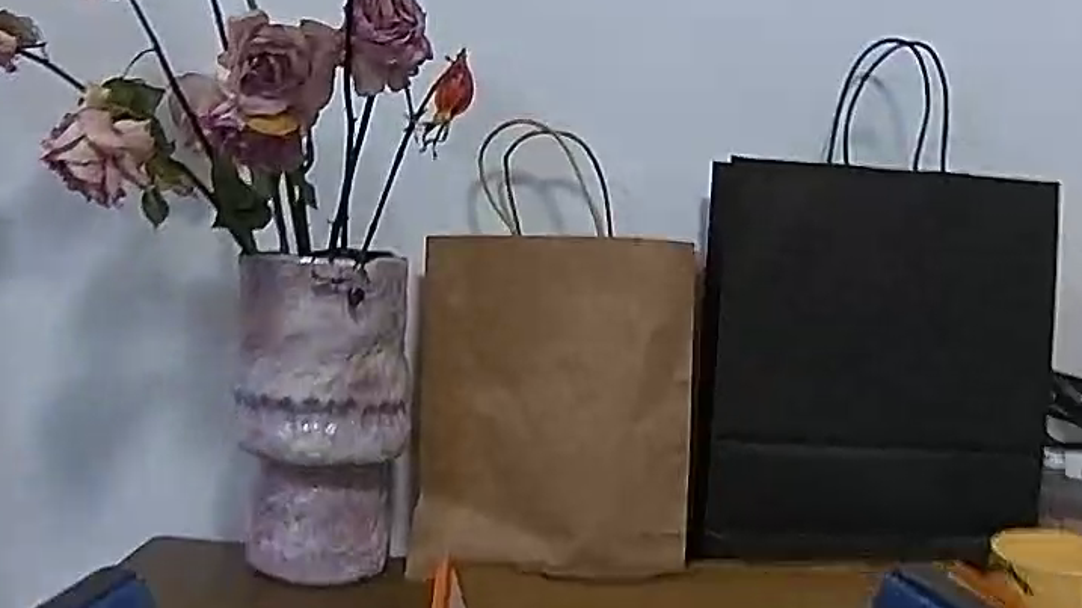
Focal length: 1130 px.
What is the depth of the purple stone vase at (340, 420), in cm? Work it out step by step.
Actual size: about 12.3 cm
Opposite edges: (240, 420), (409, 420)
Apparent size = 409 - 240 = 169 px
Distance = focal length * actual size / apparent size = 1130 * 12.3 / 169 = 82.2 cm
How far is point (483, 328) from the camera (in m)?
0.847
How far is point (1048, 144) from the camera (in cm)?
85.4
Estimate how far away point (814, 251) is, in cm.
77.1
